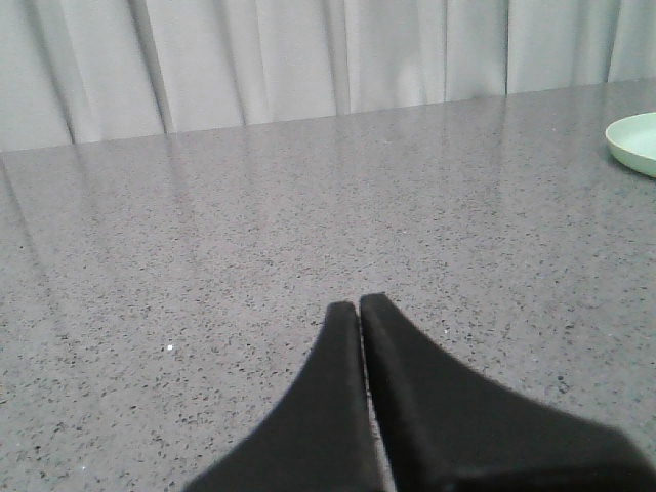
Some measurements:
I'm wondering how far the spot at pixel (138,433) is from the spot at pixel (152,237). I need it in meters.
Just about 0.209 meters.
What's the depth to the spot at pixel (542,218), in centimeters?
It's about 37.0 centimeters away.
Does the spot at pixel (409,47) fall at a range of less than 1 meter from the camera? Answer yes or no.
Yes
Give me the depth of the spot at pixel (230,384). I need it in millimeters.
It's about 246 millimeters away.
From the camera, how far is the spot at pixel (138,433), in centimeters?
Estimated at 22.5 centimeters.
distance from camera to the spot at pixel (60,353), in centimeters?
Looks like 28.4 centimeters.
